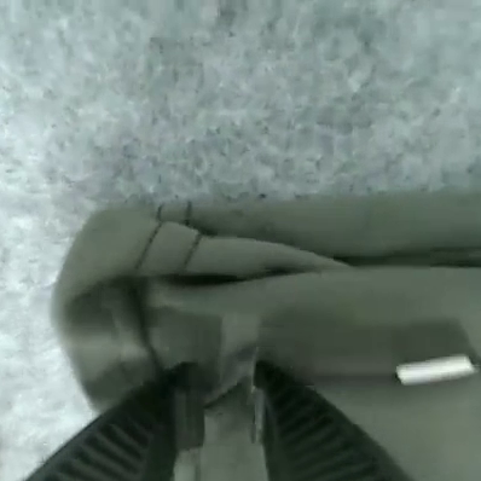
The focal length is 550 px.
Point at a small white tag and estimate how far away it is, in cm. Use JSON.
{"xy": [456, 366], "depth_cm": 13.0}
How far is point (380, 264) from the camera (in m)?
0.126
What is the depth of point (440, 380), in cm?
13.1
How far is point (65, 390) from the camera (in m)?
0.152
